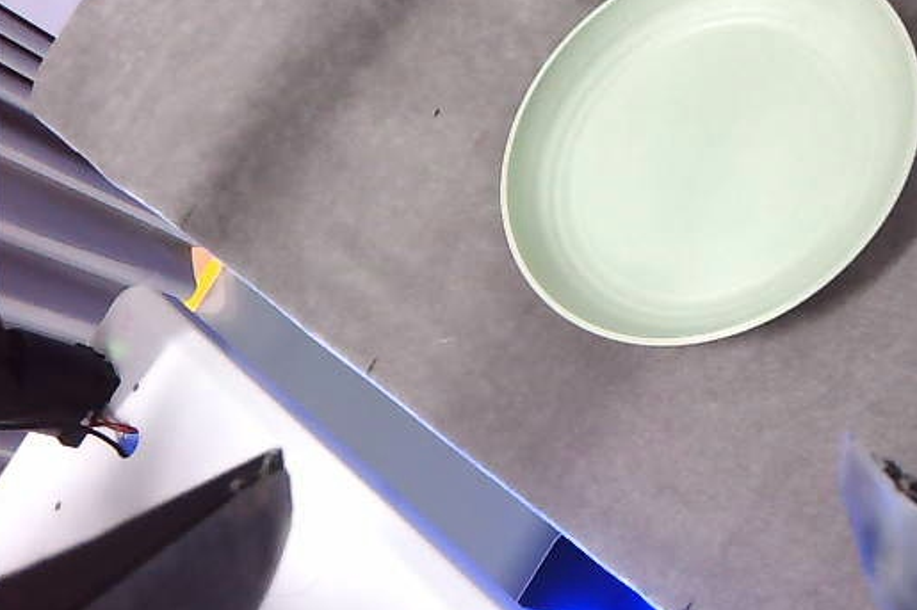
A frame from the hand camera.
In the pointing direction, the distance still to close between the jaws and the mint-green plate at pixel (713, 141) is 10.9 inches.
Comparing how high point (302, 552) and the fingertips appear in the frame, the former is lower.
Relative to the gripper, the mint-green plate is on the right.
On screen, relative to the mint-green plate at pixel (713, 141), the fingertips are lower.
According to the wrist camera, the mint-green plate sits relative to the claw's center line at 0.4 inches up.
